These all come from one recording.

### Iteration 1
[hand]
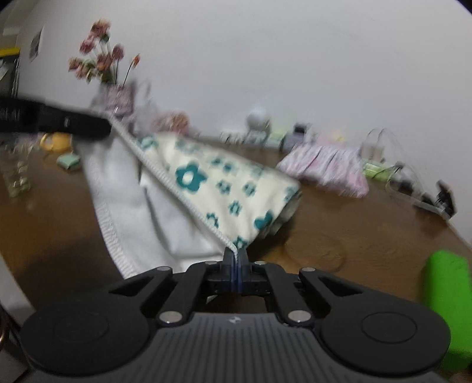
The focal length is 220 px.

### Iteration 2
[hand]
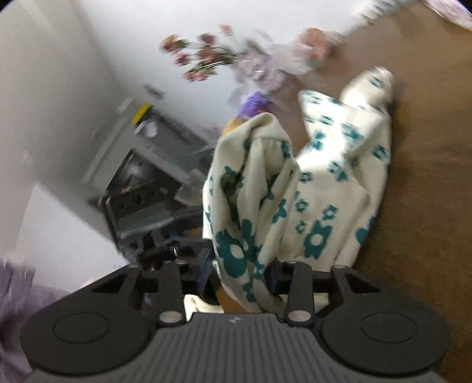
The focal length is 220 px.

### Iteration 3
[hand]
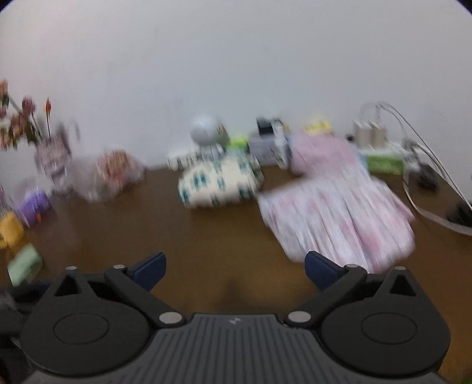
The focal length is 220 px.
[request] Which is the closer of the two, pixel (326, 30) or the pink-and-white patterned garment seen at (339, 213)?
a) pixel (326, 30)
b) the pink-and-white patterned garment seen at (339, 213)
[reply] b) the pink-and-white patterned garment seen at (339, 213)
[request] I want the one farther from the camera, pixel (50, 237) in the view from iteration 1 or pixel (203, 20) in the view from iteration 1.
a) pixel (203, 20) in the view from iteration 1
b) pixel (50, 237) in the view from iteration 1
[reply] a) pixel (203, 20) in the view from iteration 1
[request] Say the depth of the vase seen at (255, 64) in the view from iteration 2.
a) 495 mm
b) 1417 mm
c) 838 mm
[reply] c) 838 mm
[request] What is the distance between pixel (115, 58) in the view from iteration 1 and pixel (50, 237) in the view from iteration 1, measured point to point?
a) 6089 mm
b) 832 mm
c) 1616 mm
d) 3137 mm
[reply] b) 832 mm
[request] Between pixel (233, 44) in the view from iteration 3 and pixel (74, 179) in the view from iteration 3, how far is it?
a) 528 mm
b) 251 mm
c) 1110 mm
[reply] a) 528 mm
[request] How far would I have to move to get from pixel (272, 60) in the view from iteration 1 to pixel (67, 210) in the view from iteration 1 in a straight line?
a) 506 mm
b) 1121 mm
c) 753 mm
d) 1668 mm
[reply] c) 753 mm
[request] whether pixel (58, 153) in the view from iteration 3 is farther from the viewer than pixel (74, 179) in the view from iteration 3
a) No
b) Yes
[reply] b) Yes
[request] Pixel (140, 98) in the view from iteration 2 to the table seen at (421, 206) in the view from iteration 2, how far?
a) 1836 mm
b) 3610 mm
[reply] b) 3610 mm
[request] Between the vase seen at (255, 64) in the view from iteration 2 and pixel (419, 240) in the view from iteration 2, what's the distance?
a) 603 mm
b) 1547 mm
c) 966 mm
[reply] c) 966 mm
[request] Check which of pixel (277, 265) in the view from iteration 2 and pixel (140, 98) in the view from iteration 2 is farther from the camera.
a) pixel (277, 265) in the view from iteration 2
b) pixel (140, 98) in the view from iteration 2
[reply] b) pixel (140, 98) in the view from iteration 2
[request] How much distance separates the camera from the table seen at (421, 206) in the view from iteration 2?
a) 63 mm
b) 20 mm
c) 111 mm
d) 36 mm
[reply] c) 111 mm
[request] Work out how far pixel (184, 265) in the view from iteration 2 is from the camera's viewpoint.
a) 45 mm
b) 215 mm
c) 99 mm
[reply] c) 99 mm
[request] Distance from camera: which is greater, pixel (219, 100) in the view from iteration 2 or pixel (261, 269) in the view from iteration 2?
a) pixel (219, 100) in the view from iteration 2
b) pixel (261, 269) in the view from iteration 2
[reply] a) pixel (219, 100) in the view from iteration 2
